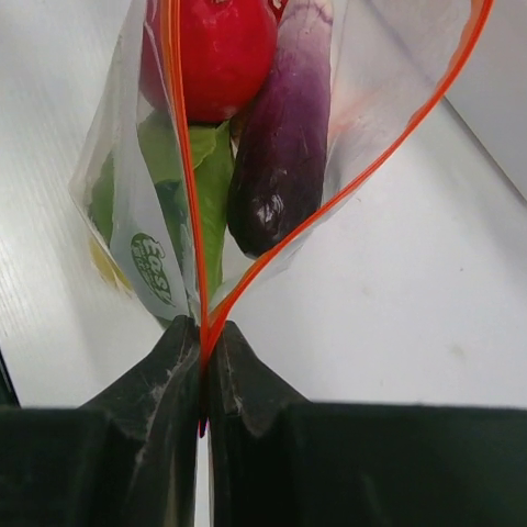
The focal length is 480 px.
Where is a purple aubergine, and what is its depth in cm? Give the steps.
Pixel: (276, 187)
Edge pixels: (247, 123), (326, 133)
Apparent size = √((326 - 247)² + (133 - 123)²) = 80 px
True size ≈ 3.5 cm
Depth = focal length · true size / apparent size = 480 · 3.5 / 80 = 21.0 cm
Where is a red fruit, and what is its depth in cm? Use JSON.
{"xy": [227, 26], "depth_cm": 19.8}
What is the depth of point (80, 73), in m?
0.355
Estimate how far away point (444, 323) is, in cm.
41.6
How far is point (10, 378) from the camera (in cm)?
33.6
